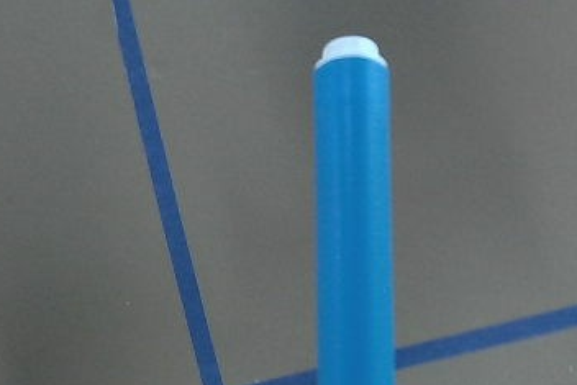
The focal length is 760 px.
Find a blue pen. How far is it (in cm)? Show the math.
Location: (351, 77)
Edge pixels: (321, 332), (393, 331)
Size in the image = √((393 − 321)² + (332 − 331)²) = 72 px
True size ≈ 1.3 cm
Depth = focal length × true size ÷ size in the image = 760 × 1.3 ÷ 72 = 13.7 cm
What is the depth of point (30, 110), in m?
0.391
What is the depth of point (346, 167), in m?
0.140
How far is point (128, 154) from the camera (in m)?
0.384
